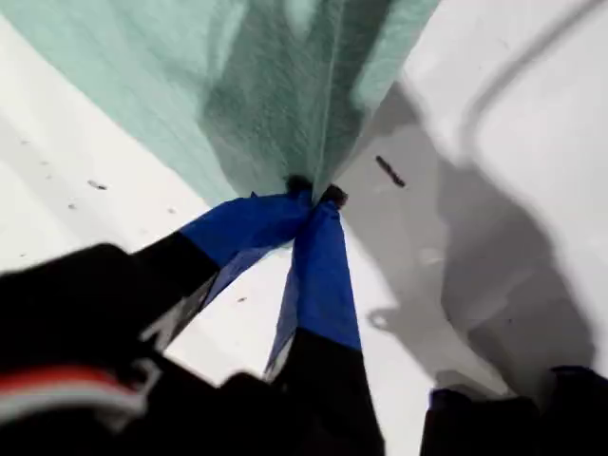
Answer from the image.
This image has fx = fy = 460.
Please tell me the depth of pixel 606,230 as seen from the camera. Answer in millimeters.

138 mm

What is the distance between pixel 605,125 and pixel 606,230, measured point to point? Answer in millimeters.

33 mm

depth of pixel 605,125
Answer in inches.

4.8 in

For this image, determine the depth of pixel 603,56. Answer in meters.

0.114 m

